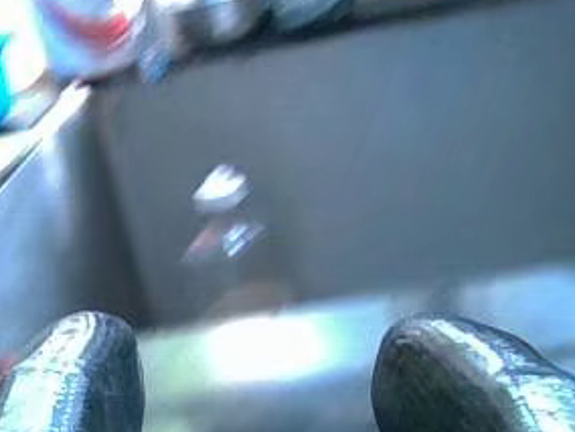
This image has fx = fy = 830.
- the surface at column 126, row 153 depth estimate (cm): 54.4
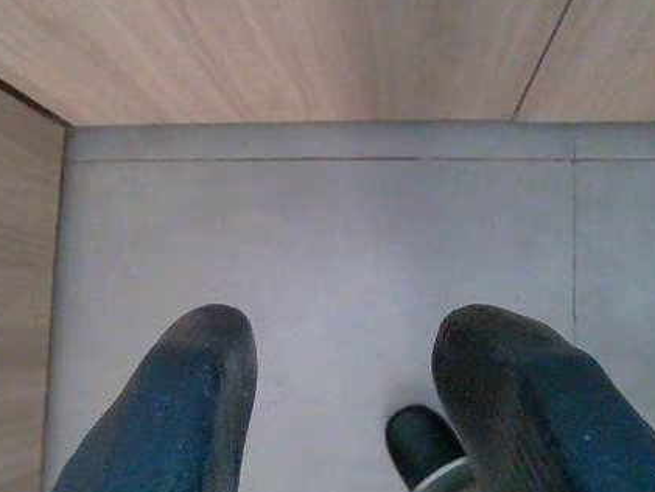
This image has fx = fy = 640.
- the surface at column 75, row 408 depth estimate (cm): 65.4
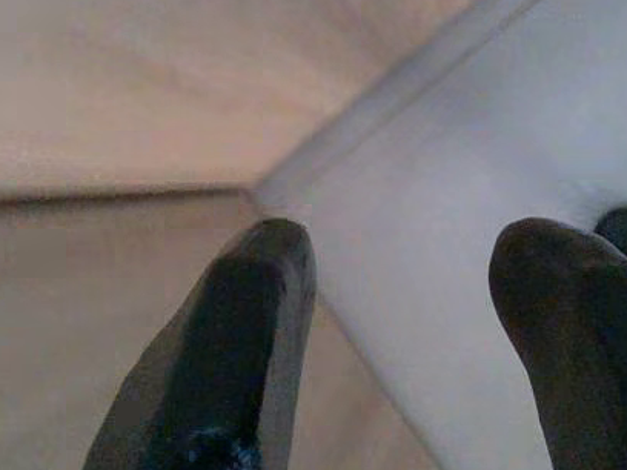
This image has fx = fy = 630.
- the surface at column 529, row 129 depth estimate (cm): 59.1
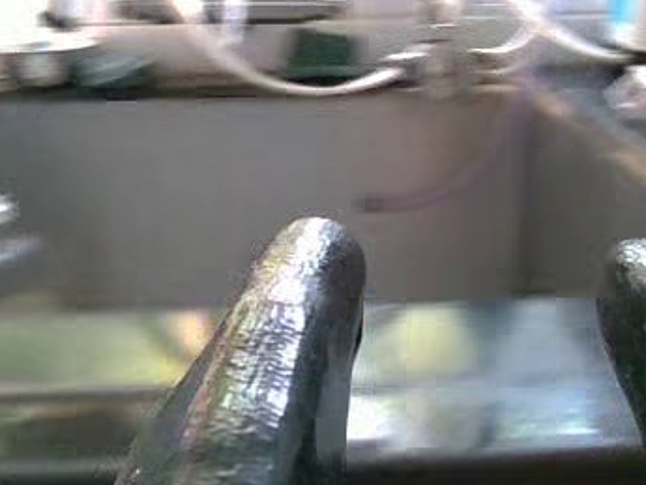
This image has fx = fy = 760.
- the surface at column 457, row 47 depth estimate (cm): 46.0
